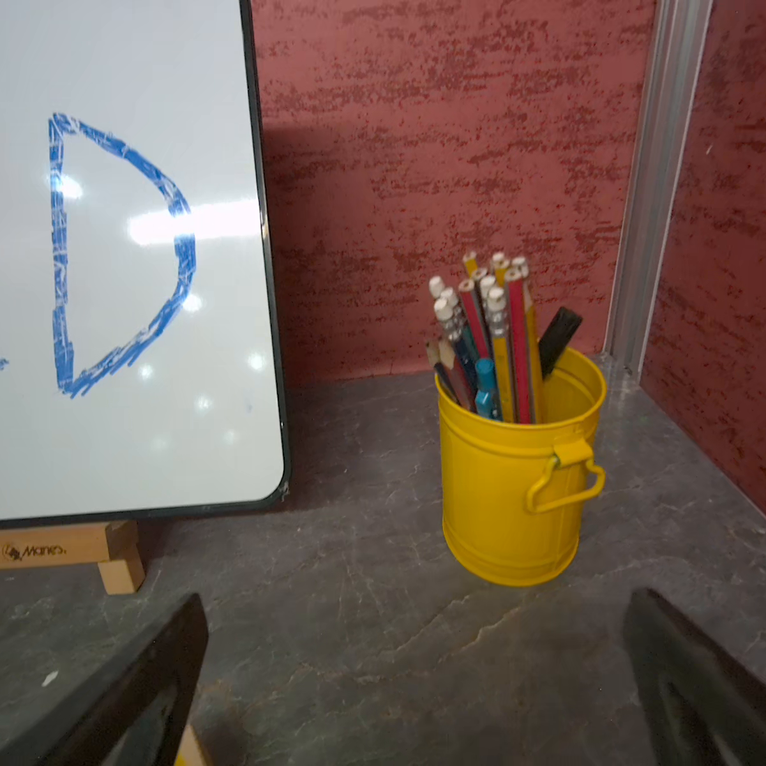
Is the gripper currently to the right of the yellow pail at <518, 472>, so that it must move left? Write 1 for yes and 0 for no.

0

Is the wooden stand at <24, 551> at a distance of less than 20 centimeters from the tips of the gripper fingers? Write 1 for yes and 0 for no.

0

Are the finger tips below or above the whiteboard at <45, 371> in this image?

In the image, the finger tips are below the whiteboard at <45, 371>.

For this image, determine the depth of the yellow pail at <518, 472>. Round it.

22 centimeters from the camera.

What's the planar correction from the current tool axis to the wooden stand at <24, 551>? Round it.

You'd move 22 centimeters to the left and 11 centimeters down.

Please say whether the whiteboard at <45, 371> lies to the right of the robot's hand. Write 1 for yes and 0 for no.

0

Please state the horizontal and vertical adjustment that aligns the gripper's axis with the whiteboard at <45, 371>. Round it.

The in-plane displacement from the gripper axis to the whiteboard at <45, 371> amounts to 22 centimeters to the left and 3 centimeters down.

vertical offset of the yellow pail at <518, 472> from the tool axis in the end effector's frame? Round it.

For the arm to point straight at the yellow pail at <518, 472>, its up/down shift in gripper coordinates is 5 centimeters down.

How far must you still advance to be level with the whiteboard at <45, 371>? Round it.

Around 17 centimeters to go.

